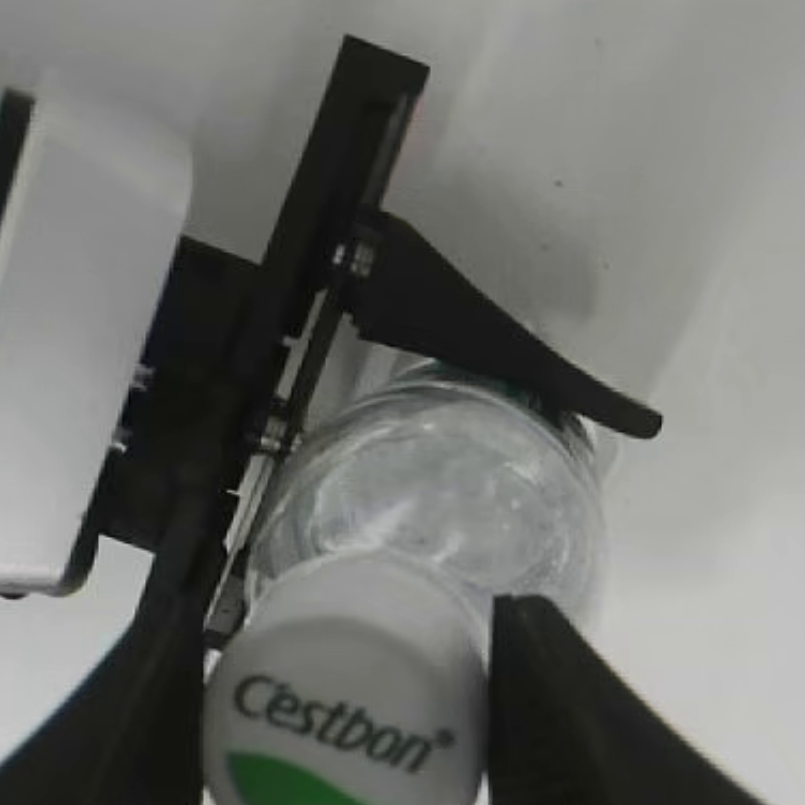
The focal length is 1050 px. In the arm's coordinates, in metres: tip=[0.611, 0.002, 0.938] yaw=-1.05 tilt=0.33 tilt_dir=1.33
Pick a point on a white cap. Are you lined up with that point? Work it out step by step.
White cap: pixel (347, 699)
Spot straight below the gripper: (350, 675)
Gap right in the image ≈ 0.005 m
Gap up in the image ≈ 0.007 m (measured in the arm's xy plane; from this camera angle, the point appears below the landing spot)
Image right, in the arm's axes = (cos(yaw), sin(yaw)) = (cos(-1.05), sin(-1.05)) = (0.498, -0.867)
Image up, in the arm's axes = (-sin(yaw), cos(yaw)) = (0.867, 0.498)
Move = gap right · image right + gap up · image up = 0.005 · (0.498, -0.867) + 0.007 · (0.867, 0.498) = (0.009, -0.001) m
Goal = tip + move = (0.611, 0.002) + (0.009, -0.001) = (0.620, 0.001) m
Length of the move = √(0.009² + (-0.001)²) = 0.009 m
Lined up (within 0.02 m)? 0.009 < 0.02, so yes
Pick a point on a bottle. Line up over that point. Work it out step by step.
Bottle: pixel (444, 495)
Spot straight below the gripper: (350, 675)
Gap right in the image ≈ 0.006 m
Gap up in the image ≈ 0.013 m
Image right, in the arm's axes = (cos(yaw), sin(yaw)) = (cos(-1.05), sin(-1.05)) = (0.498, -0.867)
Image up, in the arm's axes = (-sin(yaw), cos(yaw)) = (0.867, 0.498)
Move = gap right · image right + gap up · image up = 0.006 · (0.498, -0.867) + 0.013 · (0.867, 0.498) = (0.014, 0.001) m
Goal = tip + move = (0.611, 0.002) + (0.014, 0.001) = (0.625, 0.003) m
Length of the move = √(0.014² + 0.001²) = 0.014 m
Lined up to begin with (within 0.02 m)? 0.014 < 0.02, so yes
